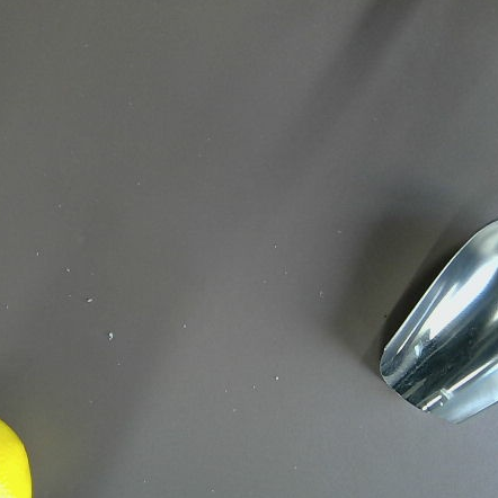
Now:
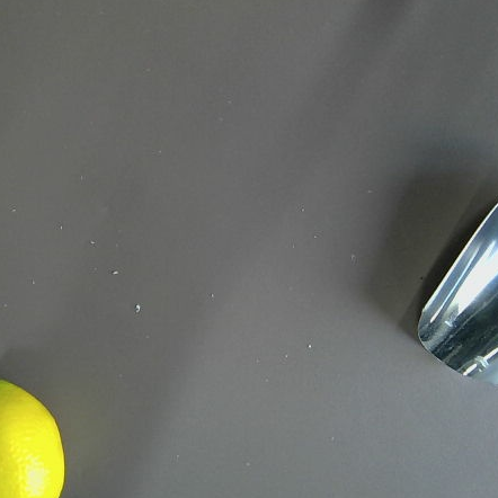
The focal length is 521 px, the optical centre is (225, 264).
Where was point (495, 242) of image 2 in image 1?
[457, 284]
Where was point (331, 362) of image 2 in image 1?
[297, 393]
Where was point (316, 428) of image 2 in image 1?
[280, 457]
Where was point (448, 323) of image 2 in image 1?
[410, 360]
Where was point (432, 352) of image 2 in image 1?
[392, 387]
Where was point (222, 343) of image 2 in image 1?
[192, 372]
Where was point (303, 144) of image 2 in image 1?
[278, 183]
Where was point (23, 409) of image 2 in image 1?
out of view
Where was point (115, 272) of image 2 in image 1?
[89, 299]
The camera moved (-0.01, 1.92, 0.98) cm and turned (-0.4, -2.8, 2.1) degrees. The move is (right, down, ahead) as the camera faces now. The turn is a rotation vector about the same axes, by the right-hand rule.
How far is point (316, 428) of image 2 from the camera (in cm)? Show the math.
In image 1: (280, 457)
Lens distortion: small
Corrected for the turn = (280, 457) rotated by (0.4, 2.8, -2.1) degrees = (313, 452)
Disparity in y = 452 − 428 = 24 px
Pixels from centre = 452 − 264 = 188 px
Depth = (focal length × move down − pixels from centre × move ahead) / disparity = (521 × 1.92 − 188 × 0.98) / 24 = (1000.32 − 184.24) / 24 = 816.08 / 24 = 34.0 cm
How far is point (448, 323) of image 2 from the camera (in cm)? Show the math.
In image 1: (410, 360)
Lens distortion: small
Corrected for the turn = (410, 360) rotated by (0.4, 2.8, -2.1) degrees = (442, 351)
Disparity in y = 351 − 323 = 28 px
Pixels from centre = 351 − 264 = 87 px
Depth = (focal length × move down − pixels from centre × move ahead) / disparity = (521 × 1.92 − 87 × 0.98) / 28 = (1000.32 − 85.26) / 28 = 915.06 / 28 = 32.7 cm
